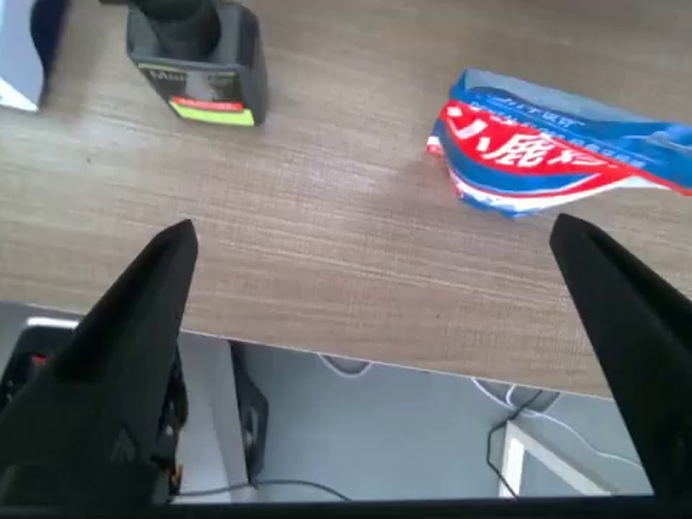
**Question:** For the surface at <7, 454> and the bottle at <198, 65>, whose distance to the camera is larger?
**Answer:** The bottle at <198, 65> sits farther back.

**Question:** For the surface at <51, 299> and the surface at <342, 449>, whose distance to the camera is larger?
**Answer:** The surface at <342, 449> sits farther back.

**Question:** For the surface at <157, 163> and the surface at <307, 378>, whose distance to the camera is larger?
**Answer:** The surface at <307, 378> sits farther back.

**Question:** What is the distance between the surface at <51, 299> and the bottle at <198, 65>, measured point to point?
**Answer:** I'd say 7.6 inches.

**Question:** How far is the surface at <408, 215> from me, looking through this camera?
**Answer:** It's 13.7 inches away.

**Question:** What's the distance from my viewpoint to the surface at <68, 224>?
**Answer:** It's 12.5 inches away.

